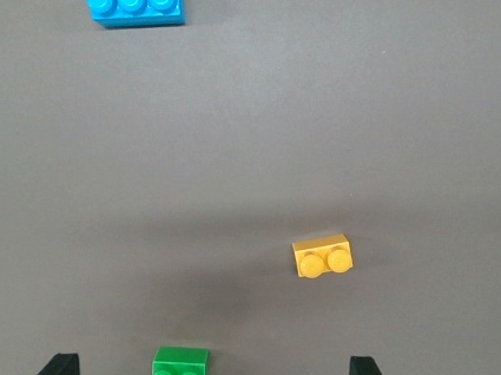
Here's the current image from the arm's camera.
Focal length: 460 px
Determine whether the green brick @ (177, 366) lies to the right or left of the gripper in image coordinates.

left

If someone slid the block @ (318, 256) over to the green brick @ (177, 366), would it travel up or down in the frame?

down

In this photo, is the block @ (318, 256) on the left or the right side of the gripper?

right

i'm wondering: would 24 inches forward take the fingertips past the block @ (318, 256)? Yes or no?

yes

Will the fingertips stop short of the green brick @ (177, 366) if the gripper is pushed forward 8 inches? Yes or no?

yes

